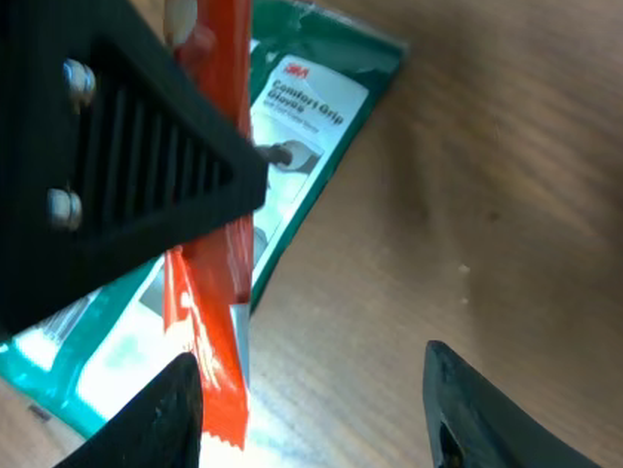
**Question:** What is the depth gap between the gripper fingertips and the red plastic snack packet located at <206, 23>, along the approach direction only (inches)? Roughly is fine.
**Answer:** 2 in

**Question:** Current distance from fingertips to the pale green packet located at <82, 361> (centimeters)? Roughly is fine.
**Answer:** 22 cm

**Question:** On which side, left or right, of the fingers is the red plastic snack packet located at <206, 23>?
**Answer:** left

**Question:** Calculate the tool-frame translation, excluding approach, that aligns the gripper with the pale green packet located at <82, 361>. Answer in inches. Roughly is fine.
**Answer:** left by 5 in, down by 5 in

